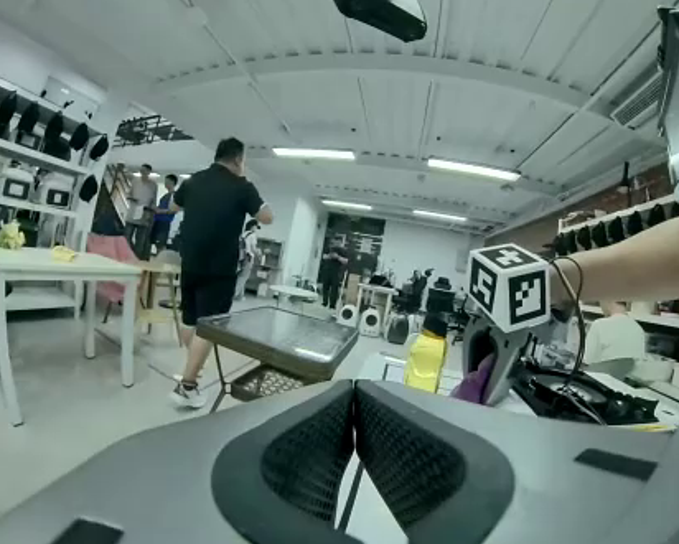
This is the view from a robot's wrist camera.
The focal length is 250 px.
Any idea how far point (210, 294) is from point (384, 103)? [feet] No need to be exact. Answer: 9 ft
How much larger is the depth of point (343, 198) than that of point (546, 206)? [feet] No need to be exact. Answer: 6 ft
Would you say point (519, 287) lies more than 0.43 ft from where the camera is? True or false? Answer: True
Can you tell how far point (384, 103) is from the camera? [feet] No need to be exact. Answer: 8 ft
